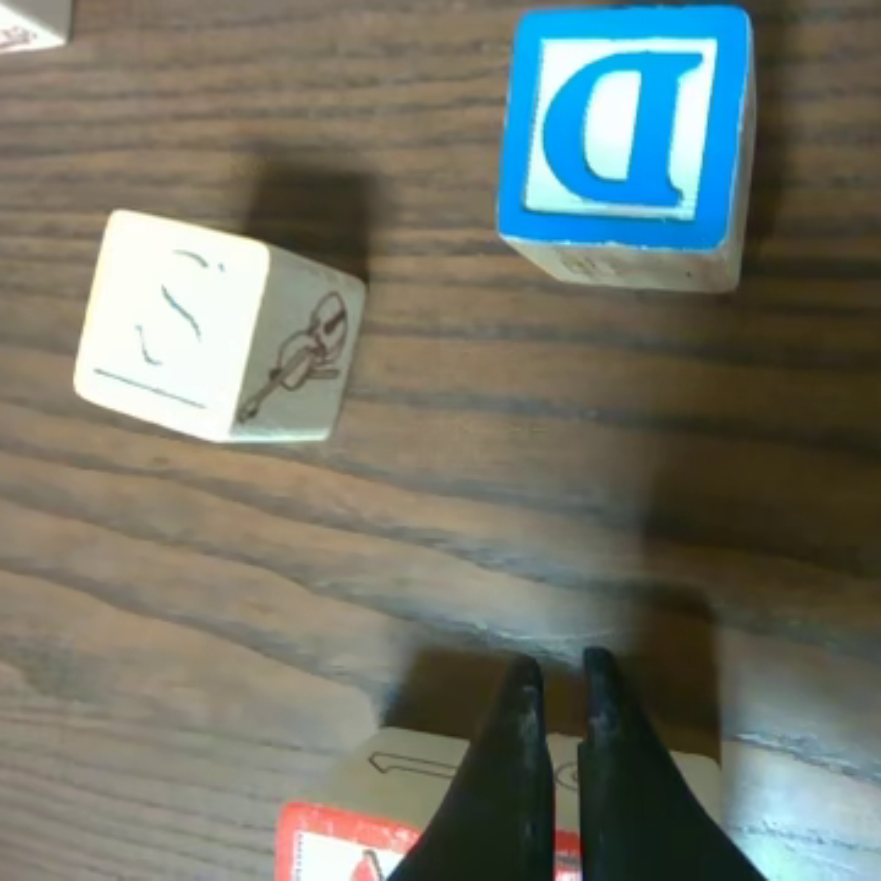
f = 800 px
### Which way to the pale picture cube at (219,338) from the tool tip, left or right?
Left

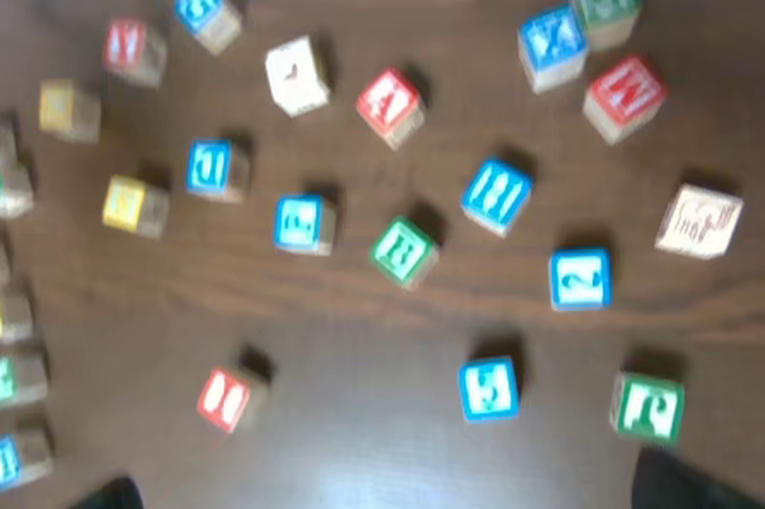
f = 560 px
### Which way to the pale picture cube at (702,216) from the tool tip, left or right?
Right

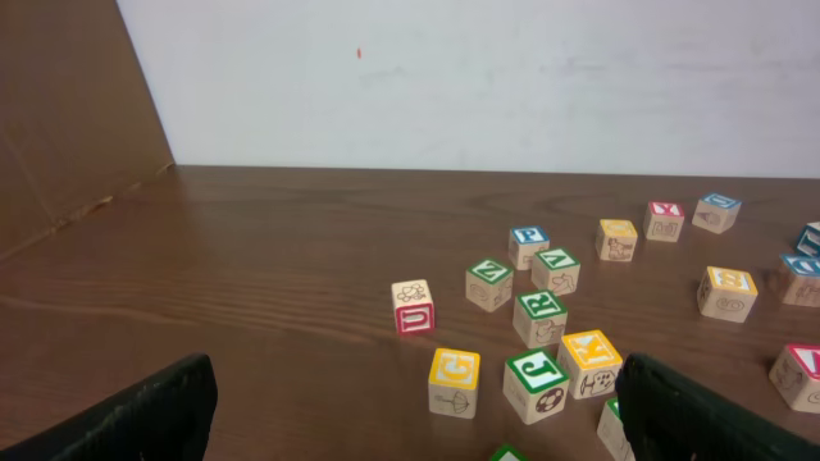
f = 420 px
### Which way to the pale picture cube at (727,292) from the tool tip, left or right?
Right

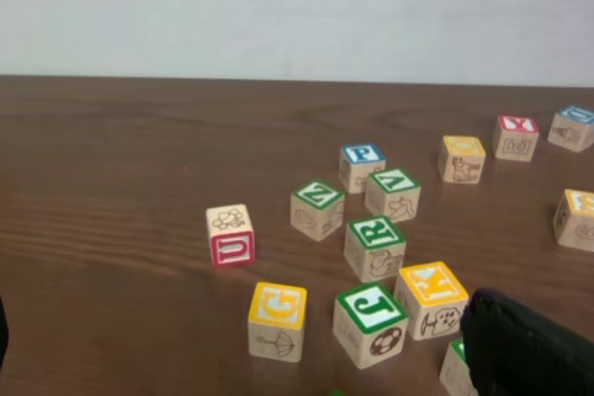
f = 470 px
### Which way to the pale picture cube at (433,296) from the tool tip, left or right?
Right

